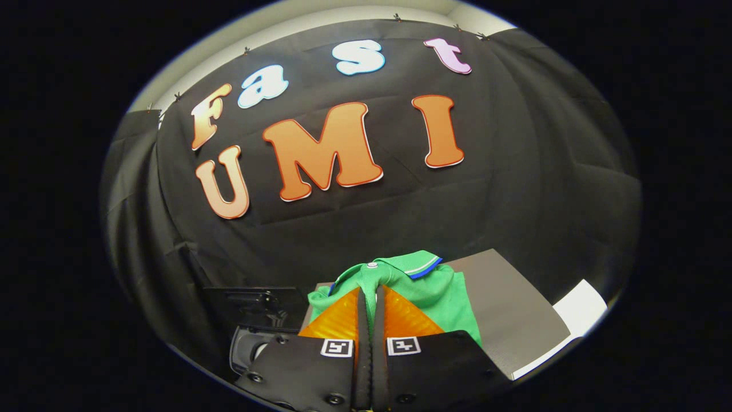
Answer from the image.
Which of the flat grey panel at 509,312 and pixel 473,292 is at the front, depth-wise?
Closer: the flat grey panel at 509,312
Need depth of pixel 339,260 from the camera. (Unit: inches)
Around 28.1 in.
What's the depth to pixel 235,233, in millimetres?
675 mm or so.
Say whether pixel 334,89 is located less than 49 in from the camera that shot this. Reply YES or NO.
YES.
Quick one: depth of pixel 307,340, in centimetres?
Somewhere near 6.2 cm.
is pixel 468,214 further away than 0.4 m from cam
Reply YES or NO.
YES.
